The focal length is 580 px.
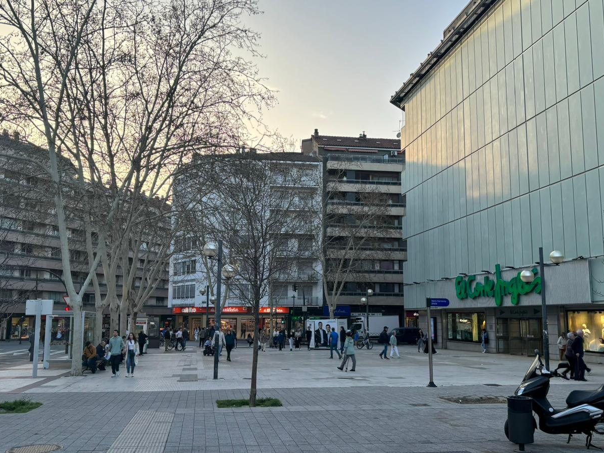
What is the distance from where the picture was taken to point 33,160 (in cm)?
2306

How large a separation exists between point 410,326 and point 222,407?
5628cm

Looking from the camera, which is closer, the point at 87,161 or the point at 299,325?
the point at 87,161

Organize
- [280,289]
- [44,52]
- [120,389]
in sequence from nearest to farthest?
[120,389], [44,52], [280,289]

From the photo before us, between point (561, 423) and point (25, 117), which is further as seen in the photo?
point (25, 117)

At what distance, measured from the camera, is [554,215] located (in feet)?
93.4

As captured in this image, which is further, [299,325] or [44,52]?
[299,325]

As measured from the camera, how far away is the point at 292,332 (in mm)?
43471

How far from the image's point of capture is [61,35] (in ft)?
64.9

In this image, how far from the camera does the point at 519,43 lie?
32499 millimetres

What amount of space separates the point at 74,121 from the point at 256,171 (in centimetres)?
713

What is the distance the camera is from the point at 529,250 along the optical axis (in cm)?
3070

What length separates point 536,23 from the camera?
101ft

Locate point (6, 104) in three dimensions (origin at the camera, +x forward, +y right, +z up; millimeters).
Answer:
(20231, -10272, 4240)

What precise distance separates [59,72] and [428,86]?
100.0 ft

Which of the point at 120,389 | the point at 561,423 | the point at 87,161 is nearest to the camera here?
the point at 561,423

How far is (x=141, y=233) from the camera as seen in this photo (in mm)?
30335

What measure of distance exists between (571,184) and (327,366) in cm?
1423

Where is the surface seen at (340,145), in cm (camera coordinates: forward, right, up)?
(7805, 511, 1084)

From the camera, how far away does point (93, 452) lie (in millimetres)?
8219

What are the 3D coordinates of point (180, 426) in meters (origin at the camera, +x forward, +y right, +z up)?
(10.19, -2.12, -3.51)

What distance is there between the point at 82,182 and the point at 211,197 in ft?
26.0

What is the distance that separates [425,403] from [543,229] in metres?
19.1
